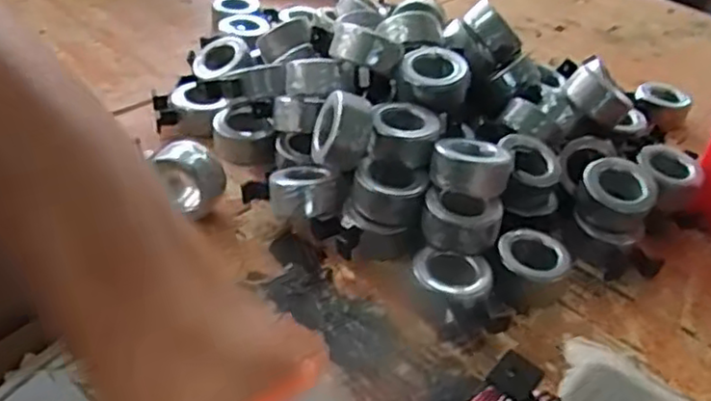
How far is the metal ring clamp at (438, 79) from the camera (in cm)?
68.0
